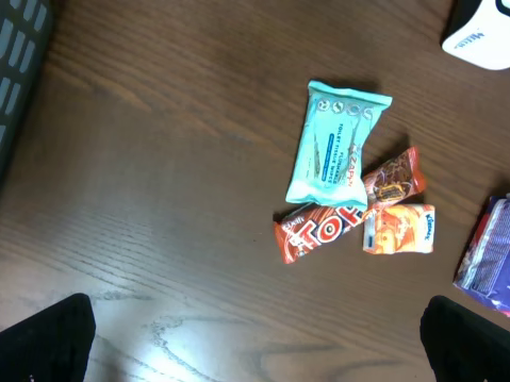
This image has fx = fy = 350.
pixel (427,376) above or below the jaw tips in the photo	below
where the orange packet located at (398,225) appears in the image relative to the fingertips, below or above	above
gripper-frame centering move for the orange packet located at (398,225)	right 154 millimetres / down 123 millimetres
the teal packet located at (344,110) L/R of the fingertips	right
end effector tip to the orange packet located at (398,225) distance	316 millimetres
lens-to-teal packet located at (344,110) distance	346 millimetres
